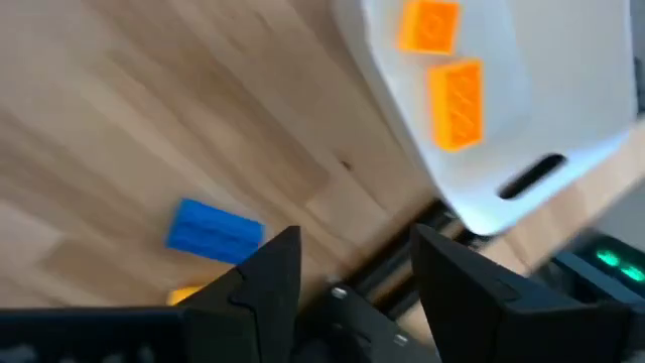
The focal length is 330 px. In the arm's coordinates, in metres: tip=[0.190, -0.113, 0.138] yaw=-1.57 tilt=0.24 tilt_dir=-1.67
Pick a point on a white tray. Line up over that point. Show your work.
White tray: at (505, 120)
Where the gripper would land: (294, 131)
Error right in the picture: about 0.191 m
Error up in the picture: about 0.000 m
Picture right, in the arm's axes = (cos(yaw), sin(yaw)) = (cos(-1.57), sin(-1.57)) = (0.001, -1.000)
Picture up, in the arm's axes = (-sin(yaw), cos(yaw)) = (1.000, 0.001)
Move = error right * picture right + error up * picture up = 0.191 * (0.001, -1.000) + 0.000 * (1.000, 0.001) = (0.000, -0.191) m
Target = tip + move = (0.190, -0.113) + (0.000, -0.191) = (0.190, -0.304) m
Distance to move = sqrt(0.000^2 + (-0.191)^2) = 0.191 m
Lined up to begin with (within 0.02 m)? 0.191 >= 0.02, so no
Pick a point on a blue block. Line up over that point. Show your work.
Blue block: at (215, 231)
Where the gripper would land: (294, 131)
Error right in the picture: about -0.064 m
Error up in the picture: about -0.068 m
Picture right, in the arm's axes = (cos(yaw), sin(yaw)) = (cos(-1.57), sin(-1.57)) = (0.001, -1.000)
Picture up, in the arm's axes = (-sin(yaw), cos(yaw)) = (1.000, 0.001)
Move = error right * picture right + error up * picture up = -0.064 * (0.001, -1.000) + (-0.068) * (1.000, 0.001) = (-0.068, 0.064) m
Target = tip + move = (0.190, -0.113) + (-0.068, 0.064) = (0.122, -0.049) m
Distance to move = sqrt((-0.068)^2 + 0.064^2) = 0.093 m
Lined up to begin with (within 0.02 m)? 0.093 >= 0.02, so no
